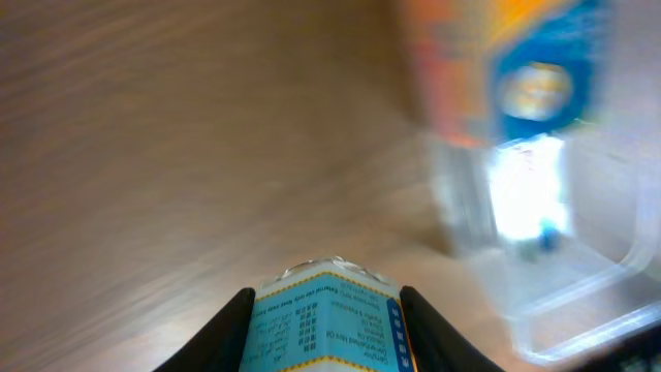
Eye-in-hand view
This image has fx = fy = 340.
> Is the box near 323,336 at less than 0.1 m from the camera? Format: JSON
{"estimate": true}
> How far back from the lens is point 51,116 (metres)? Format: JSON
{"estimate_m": 0.207}
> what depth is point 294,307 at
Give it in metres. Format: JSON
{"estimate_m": 0.077}
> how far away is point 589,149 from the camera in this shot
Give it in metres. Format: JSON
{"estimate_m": 0.282}
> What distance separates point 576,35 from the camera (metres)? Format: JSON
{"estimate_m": 0.154}
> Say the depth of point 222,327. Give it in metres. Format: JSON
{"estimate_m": 0.071}
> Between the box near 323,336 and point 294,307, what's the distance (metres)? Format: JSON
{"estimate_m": 0.013}
